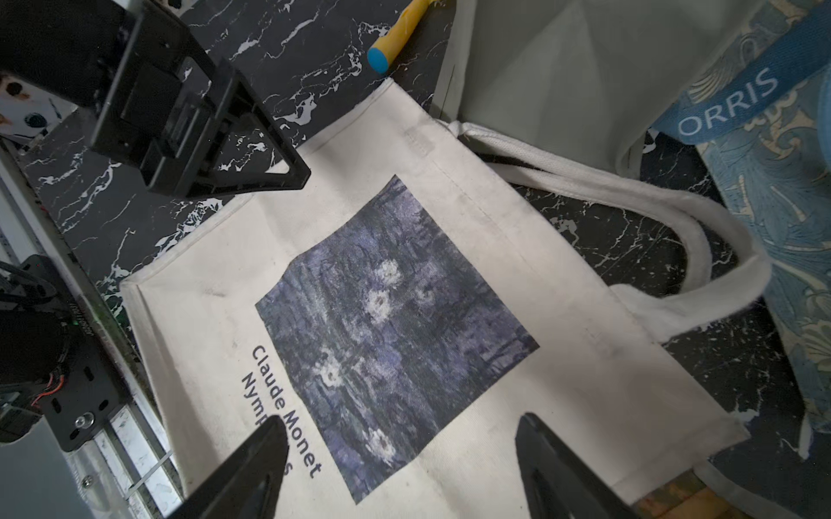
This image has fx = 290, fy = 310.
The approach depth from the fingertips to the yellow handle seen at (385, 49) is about 29cm.
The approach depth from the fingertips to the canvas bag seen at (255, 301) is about 16cm.
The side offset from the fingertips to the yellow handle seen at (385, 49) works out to 2cm to the left.
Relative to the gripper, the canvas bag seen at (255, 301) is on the left.
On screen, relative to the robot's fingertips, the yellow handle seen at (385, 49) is higher.
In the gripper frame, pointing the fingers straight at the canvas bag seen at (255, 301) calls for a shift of 14cm to the left and 6cm down.
